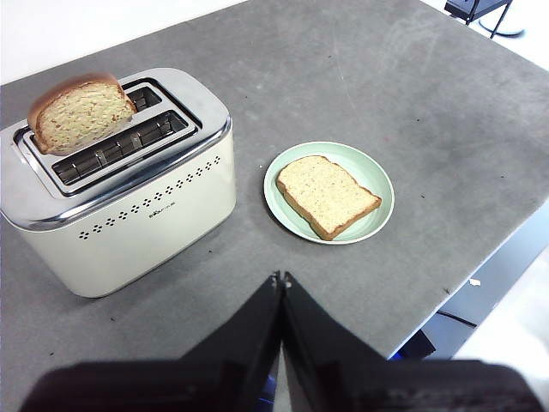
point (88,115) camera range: 16 inches
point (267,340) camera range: 4 inches
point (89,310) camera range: 19 inches
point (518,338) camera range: 20 inches
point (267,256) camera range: 22 inches
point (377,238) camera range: 23 inches
